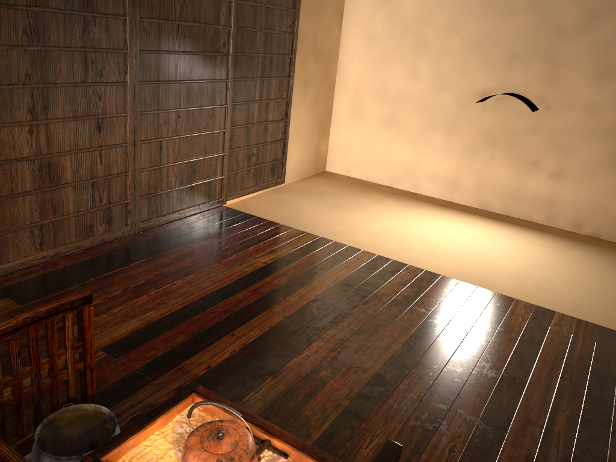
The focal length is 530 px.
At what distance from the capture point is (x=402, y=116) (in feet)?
17.5

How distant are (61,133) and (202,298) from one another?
1234 mm

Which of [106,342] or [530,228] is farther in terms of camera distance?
[530,228]

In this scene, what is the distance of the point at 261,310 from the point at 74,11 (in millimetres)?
1907

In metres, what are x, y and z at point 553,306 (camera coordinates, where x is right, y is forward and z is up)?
(1.54, 3.35, -0.57)

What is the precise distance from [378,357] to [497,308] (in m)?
0.99

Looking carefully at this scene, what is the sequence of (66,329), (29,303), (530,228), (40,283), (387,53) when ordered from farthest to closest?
(387,53) > (530,228) > (40,283) > (29,303) > (66,329)

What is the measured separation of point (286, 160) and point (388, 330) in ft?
8.85

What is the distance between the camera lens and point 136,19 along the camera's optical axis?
3.23m

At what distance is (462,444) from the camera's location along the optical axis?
2032mm

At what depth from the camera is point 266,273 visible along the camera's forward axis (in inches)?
129

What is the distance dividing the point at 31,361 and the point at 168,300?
113 centimetres

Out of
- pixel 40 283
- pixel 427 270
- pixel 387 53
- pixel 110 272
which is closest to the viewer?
pixel 40 283

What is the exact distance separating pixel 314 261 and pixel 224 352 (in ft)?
3.91

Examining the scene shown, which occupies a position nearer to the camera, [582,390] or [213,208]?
[582,390]

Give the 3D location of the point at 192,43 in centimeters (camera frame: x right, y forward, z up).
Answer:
(-80, 370, 120)

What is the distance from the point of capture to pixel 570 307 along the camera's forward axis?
337 centimetres

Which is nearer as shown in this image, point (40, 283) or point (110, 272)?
point (40, 283)

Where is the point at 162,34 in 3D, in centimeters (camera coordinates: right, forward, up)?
(-94, 345, 117)

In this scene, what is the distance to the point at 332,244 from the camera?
3838 mm

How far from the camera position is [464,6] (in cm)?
480

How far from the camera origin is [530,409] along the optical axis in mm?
2273

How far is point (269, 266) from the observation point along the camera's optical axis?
11.1 ft
